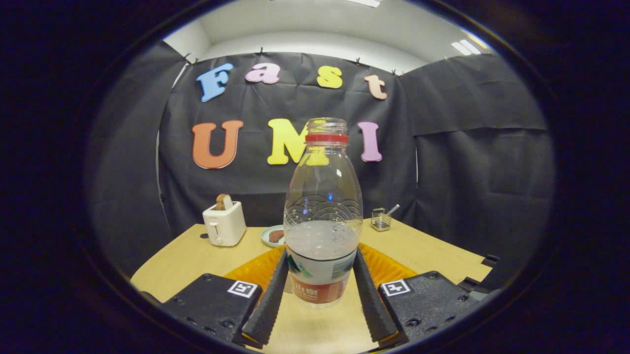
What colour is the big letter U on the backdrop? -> Orange
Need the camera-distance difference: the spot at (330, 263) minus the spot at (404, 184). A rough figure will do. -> Approximately -99 cm
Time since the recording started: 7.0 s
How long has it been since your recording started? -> It has been 7.0 seconds since the recording started.
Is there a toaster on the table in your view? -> Yes, there is.
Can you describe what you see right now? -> A clear plastic bottle stands between my gripper's fingers at a wooden table with a few items on it, in front of a dark curtain decorated with colourful letters.
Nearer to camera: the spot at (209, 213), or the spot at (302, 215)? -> The spot at (302, 215)
